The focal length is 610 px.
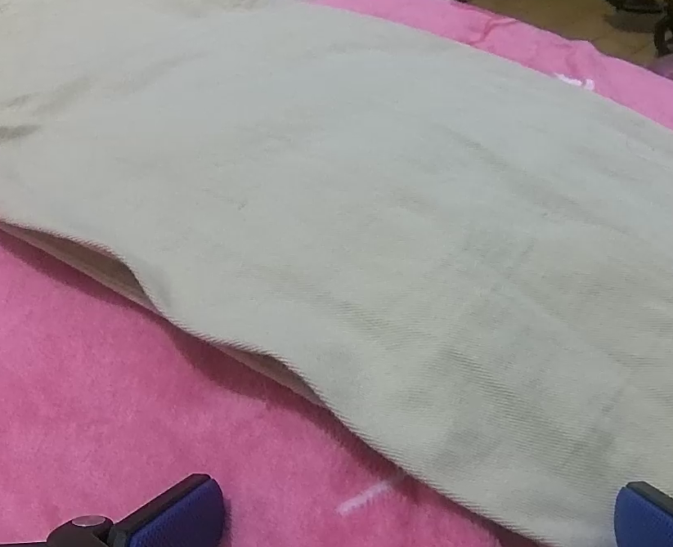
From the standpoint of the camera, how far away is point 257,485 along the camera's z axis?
0.482 feet

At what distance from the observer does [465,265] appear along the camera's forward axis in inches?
7.17

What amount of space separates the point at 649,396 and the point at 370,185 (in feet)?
0.38

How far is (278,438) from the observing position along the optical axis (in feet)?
0.51

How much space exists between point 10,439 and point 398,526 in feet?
0.38

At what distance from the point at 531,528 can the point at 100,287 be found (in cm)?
15.6

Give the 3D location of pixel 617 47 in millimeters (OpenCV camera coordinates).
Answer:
(798, -693, 1582)

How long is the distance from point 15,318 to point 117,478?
8.1 cm

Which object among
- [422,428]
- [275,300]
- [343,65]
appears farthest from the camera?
[343,65]

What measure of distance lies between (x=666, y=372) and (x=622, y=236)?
0.181ft

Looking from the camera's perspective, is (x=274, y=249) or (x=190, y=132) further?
(x=190, y=132)

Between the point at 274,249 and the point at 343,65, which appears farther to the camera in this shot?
the point at 343,65

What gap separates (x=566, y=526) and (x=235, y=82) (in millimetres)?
237

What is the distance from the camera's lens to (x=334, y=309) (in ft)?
0.56

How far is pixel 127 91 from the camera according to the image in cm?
28.4

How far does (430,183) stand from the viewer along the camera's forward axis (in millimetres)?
211

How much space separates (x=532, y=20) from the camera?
67.49 inches

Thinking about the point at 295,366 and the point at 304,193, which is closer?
the point at 295,366

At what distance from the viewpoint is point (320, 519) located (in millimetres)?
139

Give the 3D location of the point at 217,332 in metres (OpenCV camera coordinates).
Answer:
(-0.033, 0.016, 0.168)

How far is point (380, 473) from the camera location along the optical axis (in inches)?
5.71

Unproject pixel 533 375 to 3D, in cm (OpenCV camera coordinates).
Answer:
(5.2, 2.7, 15.5)

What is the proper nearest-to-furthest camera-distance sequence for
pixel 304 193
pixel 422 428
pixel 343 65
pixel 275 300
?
pixel 422 428 → pixel 275 300 → pixel 304 193 → pixel 343 65
